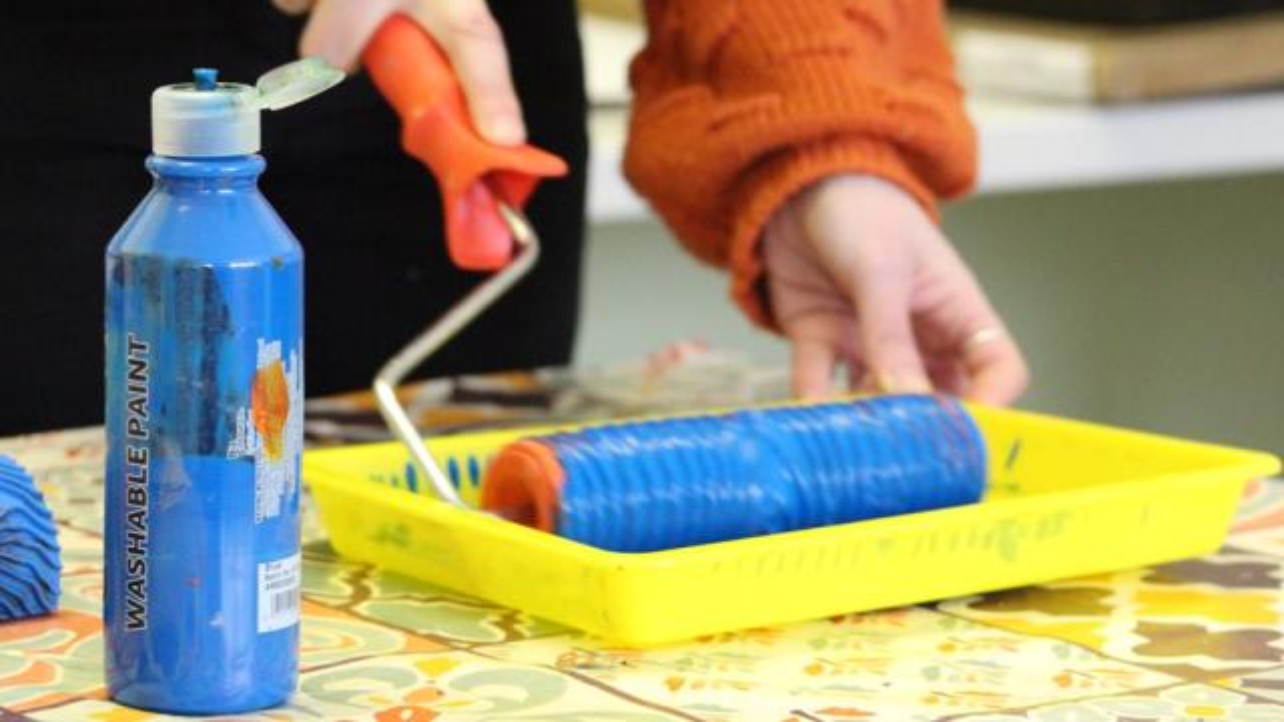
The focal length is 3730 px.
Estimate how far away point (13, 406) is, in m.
1.765
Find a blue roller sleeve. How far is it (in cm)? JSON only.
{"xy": [767, 472], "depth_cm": 142.6}
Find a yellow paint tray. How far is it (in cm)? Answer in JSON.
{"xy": [809, 568], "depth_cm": 136.2}
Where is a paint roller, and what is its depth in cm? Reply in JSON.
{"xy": [647, 456], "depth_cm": 141.9}
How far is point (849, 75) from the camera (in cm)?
168.0
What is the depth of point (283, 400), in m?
1.218
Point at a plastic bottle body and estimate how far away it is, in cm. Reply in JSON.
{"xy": [205, 446], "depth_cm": 120.3}
